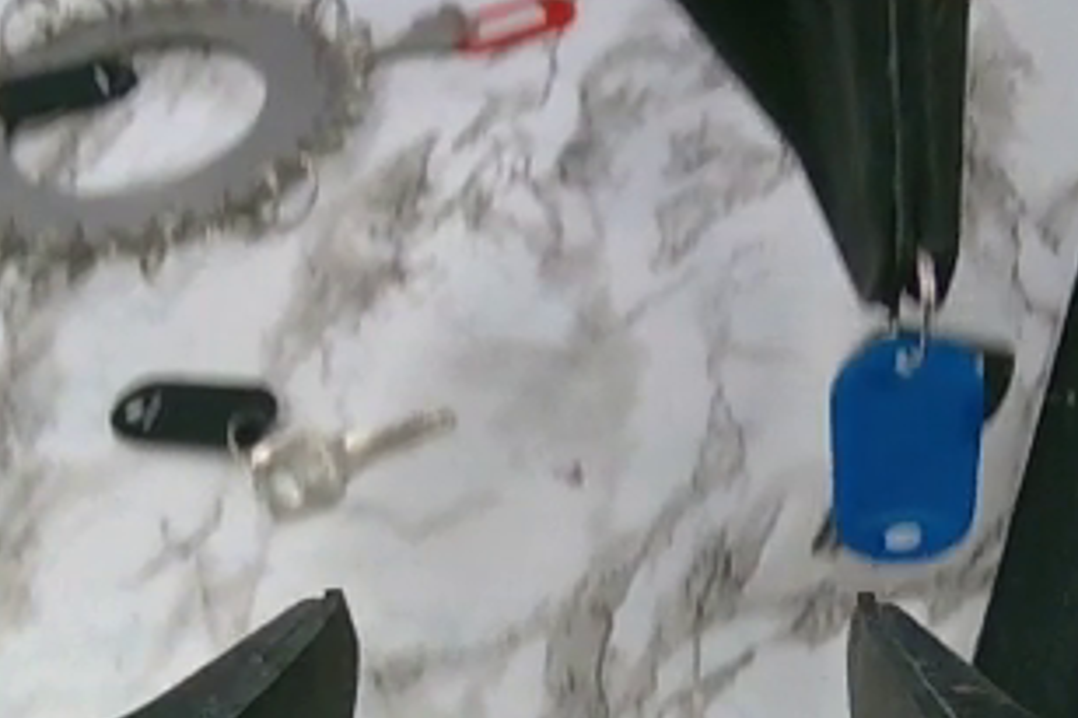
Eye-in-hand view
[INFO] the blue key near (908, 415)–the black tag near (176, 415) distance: 23.8 cm
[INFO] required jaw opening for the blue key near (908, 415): 2.1 cm
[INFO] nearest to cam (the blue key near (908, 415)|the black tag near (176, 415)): the blue key
